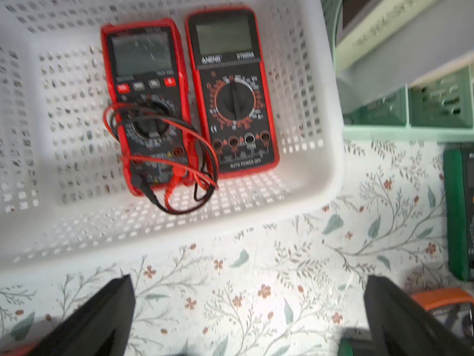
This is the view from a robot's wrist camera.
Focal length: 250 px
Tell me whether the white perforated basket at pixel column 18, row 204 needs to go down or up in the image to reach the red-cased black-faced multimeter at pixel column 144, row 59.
up
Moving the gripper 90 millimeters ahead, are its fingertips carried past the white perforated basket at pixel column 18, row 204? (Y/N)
N
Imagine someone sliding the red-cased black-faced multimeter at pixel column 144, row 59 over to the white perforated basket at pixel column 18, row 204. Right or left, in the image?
left
